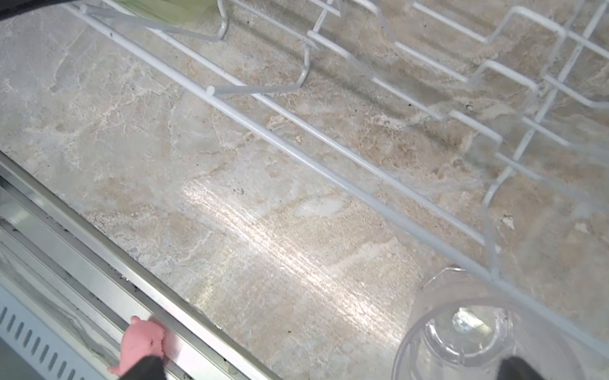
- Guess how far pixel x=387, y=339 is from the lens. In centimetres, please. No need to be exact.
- 27 cm
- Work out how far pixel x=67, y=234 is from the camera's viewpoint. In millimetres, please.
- 353 mm
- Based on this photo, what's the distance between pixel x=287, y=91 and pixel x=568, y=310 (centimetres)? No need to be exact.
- 23 cm
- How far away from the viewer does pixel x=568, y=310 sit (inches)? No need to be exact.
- 9 in
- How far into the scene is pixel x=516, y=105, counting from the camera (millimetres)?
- 235 mm
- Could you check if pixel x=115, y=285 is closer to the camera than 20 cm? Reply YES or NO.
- NO
